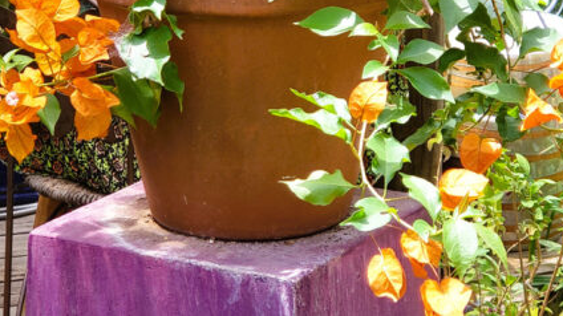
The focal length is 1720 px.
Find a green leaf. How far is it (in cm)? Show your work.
Location: (316, 121)
Edges: (270, 109), (349, 132)
Span in pixels = √((349 − 270)² + (132 − 109)²) = 82 px
True span ≈ 7.1 cm
Depth = focal length × true span / span in pixels = 1720 × 7.1 / 82 = 148.9 cm
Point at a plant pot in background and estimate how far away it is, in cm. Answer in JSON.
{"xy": [235, 84], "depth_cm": 161.0}
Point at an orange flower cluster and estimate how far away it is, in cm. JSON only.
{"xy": [53, 65], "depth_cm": 157.1}
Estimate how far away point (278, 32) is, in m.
1.603
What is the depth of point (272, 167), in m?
1.633
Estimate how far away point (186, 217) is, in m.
1.674
